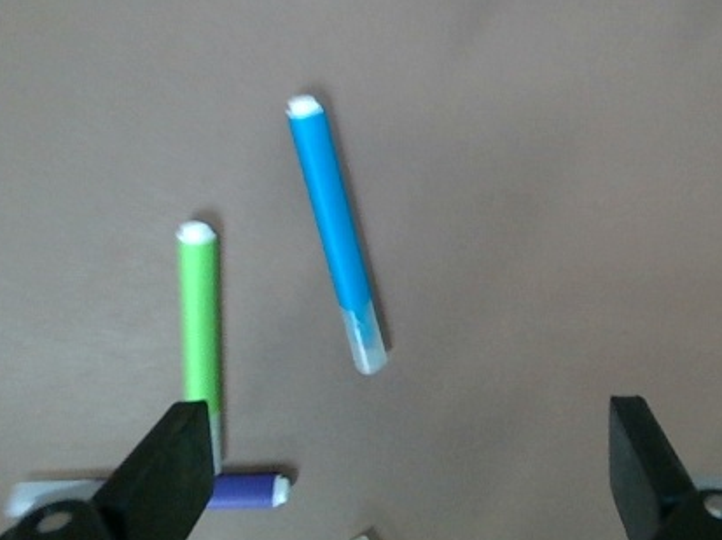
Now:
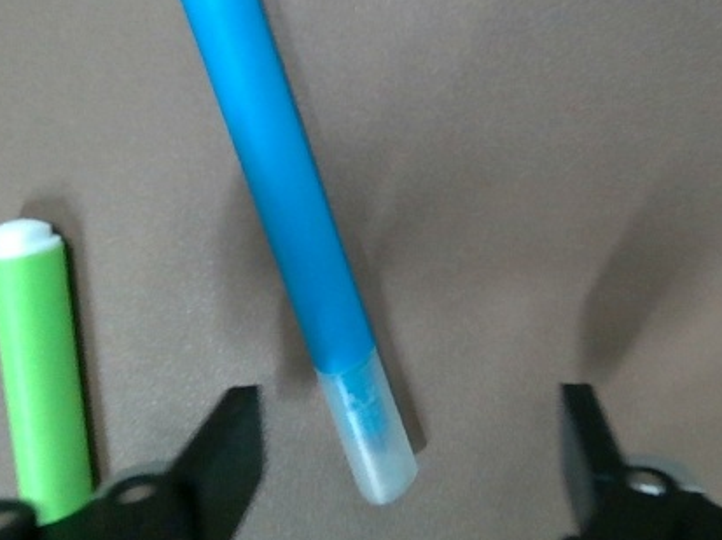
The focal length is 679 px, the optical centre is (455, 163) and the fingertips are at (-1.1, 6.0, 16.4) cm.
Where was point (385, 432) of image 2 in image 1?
[372, 340]
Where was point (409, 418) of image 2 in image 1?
[385, 334]
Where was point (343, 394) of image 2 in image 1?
[353, 318]
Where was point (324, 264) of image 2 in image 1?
[349, 258]
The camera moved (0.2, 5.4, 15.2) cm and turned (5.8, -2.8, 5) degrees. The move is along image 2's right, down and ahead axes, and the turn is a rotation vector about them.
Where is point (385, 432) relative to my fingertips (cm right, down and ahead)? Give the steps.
Match in image 1: (372, 340)
Lens distortion: small
With the camera's turn undone = (372, 340) rotated by (-5.8, 2.8, -5) degrees = (423, 420)
Disparity in x = 423 - 385 = 38 px
Pixels from centre = 423 - 455 = -32 px
Depth = (focal length * move right - pixels from centre * move ahead) / disparity = (679 * 0.2 - (-32) * 15.2) / 38 = (135.8 - (-486.4)) / 38 = 622.2 / 38 = 16.4 cm
Right of the camera = (x - centre x) * depth / focal length = (385 - 455) * 16.4 / 679 = -1.7 cm
Down from the camera = (y - centre y) * depth / focal length = (432 - 163) * 16.4 / 679 = 6.5 cm
Offset = (right, down, depth) - fingertips = (-1.7, 6.5, 16.4) - (-1.1, 6.0, 16.4) = (-0.6, 0.5, 0.0) cm
Is that point where the fingertips would close? yes
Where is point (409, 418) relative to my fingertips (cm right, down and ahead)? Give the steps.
Match in image 1: (385, 334)
Lens distortion: small
With the camera's turn undone = (385, 334) rotated by (-5.8, 2.8, -5) degrees = (435, 413)
Disparity in x = 435 - 409 = 26 px
Pixels from centre = 435 - 455 = -20 px
Depth = (focal length * move right - pixels from centre * move ahead) / disparity = (679 * 0.2 - (-20) * 15.2) / 26 = (135.8 - (-304)) / 26 = 439.8 / 26 = 16.9 cm
Right of the camera = (x - centre x) * depth / focal length = (409 - 455) * 16.9 / 679 = -1.1 cm
Down from the camera = (y - centre y) * depth / focal length = (418 - 163) * 16.9 / 679 = 6.3 cm
Offset = (right, down, depth) - fingertips = (-1.1, 6.3, 16.9) - (-1.1, 6.0, 16.4) = (0.0, 0.3, 0.5) cm
Is that point where the fingertips would close? yes
